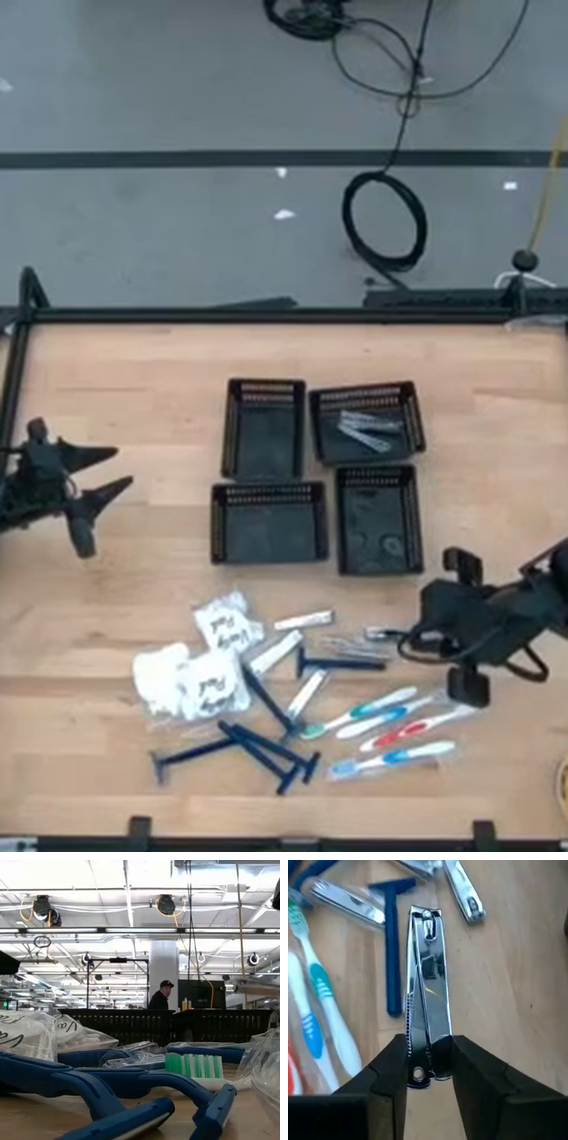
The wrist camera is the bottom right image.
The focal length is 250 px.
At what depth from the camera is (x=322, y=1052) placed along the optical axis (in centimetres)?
16.0

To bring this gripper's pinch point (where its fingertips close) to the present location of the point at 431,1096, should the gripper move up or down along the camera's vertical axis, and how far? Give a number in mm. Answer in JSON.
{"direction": "down", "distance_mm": 40}

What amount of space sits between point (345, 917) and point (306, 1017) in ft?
0.290

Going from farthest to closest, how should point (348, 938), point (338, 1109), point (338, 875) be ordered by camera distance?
1. point (338, 875)
2. point (348, 938)
3. point (338, 1109)

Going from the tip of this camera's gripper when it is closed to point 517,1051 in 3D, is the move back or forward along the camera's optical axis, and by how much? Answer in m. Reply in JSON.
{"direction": "forward", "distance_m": 0.049}

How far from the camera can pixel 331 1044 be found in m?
0.167

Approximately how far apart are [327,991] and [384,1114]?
14.7cm

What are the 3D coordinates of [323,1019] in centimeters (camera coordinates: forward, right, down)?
(17.3, -7.4, 1.4)

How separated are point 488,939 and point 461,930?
20 mm

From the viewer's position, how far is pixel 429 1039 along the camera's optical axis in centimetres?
9.5

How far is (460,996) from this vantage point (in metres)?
0.173

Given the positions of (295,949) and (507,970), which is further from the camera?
(295,949)

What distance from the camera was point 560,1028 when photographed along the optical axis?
160 millimetres

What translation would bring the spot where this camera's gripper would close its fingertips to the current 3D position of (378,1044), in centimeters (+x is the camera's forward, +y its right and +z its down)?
(5.9, -3.4, 1.1)

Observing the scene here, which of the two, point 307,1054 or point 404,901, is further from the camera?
point 404,901

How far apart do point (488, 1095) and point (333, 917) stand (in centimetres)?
19.1

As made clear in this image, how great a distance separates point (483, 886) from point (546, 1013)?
0.349ft

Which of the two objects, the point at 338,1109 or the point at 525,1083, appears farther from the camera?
the point at 525,1083

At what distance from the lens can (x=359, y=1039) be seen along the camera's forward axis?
6.70 inches

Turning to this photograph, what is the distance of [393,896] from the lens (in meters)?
0.196

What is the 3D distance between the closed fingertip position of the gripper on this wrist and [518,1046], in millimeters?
75

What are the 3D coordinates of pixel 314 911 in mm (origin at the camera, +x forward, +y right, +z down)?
(209, -98, -76)

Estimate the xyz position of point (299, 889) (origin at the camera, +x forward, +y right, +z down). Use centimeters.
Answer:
(20.6, -11.0, -9.5)

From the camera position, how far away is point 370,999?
0.584ft

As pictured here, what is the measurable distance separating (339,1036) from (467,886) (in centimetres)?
14.1

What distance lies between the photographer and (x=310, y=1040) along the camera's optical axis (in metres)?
0.162

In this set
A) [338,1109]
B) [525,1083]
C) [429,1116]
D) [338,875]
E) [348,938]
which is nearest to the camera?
[338,1109]
